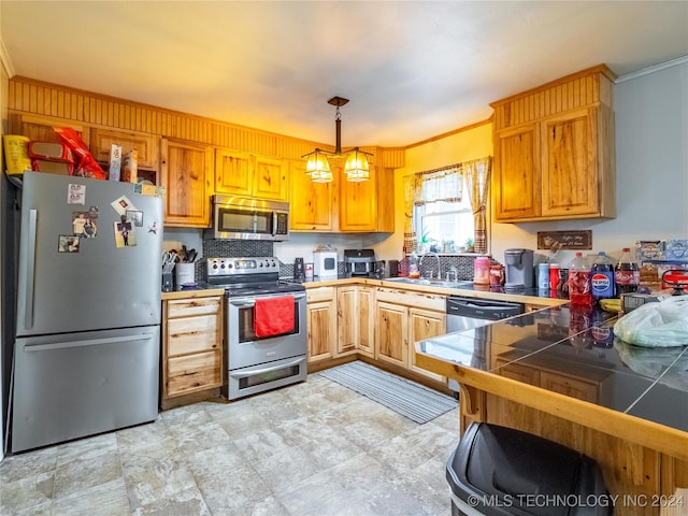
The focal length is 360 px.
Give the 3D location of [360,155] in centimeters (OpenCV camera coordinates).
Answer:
(12, -74, 256)

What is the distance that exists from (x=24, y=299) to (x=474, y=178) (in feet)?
11.7

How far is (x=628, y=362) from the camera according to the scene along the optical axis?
1016mm

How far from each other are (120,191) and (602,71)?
10.8 feet

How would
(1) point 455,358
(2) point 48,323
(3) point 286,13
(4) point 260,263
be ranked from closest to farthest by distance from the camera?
1. (1) point 455,358
2. (3) point 286,13
3. (2) point 48,323
4. (4) point 260,263

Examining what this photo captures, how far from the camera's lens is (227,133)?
10.9 ft

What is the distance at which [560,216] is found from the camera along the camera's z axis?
2531 millimetres

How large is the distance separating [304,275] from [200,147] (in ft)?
5.31

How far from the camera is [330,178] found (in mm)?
2645

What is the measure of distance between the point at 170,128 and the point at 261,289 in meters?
1.56

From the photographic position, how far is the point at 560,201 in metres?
2.52

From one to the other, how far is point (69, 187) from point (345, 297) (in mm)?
2437

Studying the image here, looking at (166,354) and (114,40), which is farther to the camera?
(166,354)

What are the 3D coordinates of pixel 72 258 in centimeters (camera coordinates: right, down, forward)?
(-172, 0, 227)

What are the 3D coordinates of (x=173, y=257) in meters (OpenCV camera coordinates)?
(-1.43, 0.00, 3.01)

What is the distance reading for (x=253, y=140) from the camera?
347 centimetres

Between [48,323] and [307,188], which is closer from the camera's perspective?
[48,323]

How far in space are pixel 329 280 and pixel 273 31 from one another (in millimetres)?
2311

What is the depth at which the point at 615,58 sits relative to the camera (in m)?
2.21

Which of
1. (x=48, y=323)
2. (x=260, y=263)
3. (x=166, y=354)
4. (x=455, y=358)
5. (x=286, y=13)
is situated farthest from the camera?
(x=260, y=263)

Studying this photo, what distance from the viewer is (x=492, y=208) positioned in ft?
10.7

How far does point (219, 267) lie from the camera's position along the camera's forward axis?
336cm
